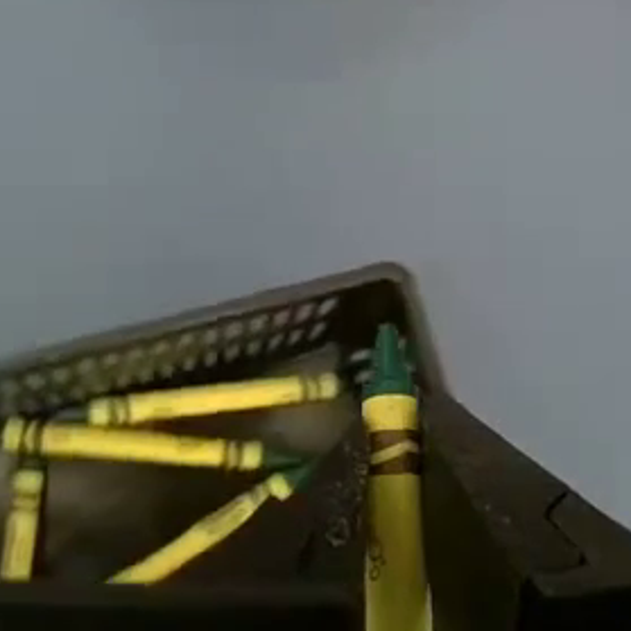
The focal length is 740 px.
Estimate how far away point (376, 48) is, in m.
0.270
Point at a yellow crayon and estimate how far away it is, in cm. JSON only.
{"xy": [182, 403], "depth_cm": 22.9}
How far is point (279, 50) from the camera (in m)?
0.264
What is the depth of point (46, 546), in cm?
23.0
